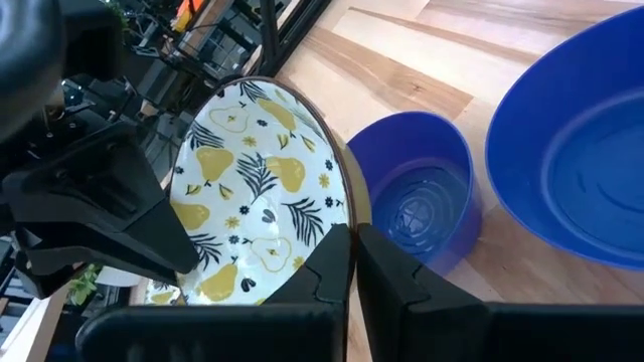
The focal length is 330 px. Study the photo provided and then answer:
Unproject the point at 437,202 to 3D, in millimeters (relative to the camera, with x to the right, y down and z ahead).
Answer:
(81, 13, 233)

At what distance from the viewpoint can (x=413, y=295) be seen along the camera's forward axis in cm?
6.2

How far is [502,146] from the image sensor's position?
174 millimetres

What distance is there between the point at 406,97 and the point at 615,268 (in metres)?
0.204

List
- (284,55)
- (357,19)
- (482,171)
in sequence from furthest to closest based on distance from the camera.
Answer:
(284,55) > (357,19) > (482,171)

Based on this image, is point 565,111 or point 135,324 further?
point 565,111

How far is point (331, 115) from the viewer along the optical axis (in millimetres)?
382

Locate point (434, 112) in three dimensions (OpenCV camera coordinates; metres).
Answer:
(0.092, -0.061, 0.272)

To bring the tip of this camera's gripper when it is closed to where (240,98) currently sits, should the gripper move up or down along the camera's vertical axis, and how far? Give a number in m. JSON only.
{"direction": "up", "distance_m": 0.063}

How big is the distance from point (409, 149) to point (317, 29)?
0.356 m

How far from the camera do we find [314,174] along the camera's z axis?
0.522 feet

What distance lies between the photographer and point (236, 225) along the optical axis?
0.637ft

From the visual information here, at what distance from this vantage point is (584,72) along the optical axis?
168mm

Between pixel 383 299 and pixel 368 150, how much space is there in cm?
19.0

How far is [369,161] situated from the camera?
0.858 feet

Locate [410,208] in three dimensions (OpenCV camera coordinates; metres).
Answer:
(0.065, 0.018, 0.248)

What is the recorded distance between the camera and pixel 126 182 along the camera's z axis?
0.559 feet

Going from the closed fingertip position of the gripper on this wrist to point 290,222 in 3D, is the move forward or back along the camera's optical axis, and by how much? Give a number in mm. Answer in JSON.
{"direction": "forward", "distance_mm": 66}

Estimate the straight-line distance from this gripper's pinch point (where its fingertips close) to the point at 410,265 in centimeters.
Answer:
3.6

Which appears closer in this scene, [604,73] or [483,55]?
[604,73]

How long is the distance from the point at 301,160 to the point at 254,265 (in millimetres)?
67

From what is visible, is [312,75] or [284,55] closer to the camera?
[312,75]

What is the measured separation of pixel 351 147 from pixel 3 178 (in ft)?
0.652

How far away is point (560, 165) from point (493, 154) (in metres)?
0.049

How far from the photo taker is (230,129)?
18.1 cm

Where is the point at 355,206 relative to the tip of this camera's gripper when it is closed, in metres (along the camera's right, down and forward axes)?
(0.000, -0.012, 0.000)

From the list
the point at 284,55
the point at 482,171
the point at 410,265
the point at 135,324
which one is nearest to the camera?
the point at 135,324
